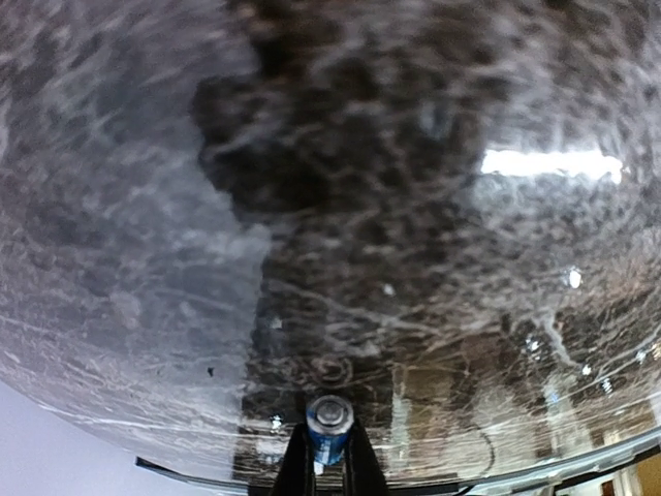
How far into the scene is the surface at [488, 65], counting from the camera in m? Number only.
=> 0.024
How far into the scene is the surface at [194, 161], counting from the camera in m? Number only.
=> 0.032
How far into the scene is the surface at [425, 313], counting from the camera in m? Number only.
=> 0.050
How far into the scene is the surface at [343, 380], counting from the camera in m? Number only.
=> 0.069
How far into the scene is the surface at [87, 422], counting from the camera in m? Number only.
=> 0.145
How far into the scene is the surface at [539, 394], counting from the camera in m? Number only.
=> 0.081
